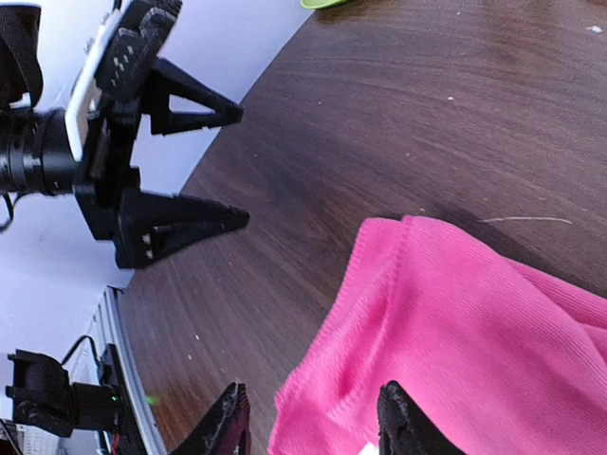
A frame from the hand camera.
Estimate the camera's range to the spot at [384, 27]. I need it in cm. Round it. 28 cm
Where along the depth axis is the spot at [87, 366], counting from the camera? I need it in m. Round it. 0.42 m
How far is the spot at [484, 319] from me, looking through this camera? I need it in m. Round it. 0.13 m
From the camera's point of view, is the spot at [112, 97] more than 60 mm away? yep
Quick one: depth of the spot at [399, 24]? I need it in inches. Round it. 11 in
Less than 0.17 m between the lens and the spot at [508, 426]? yep
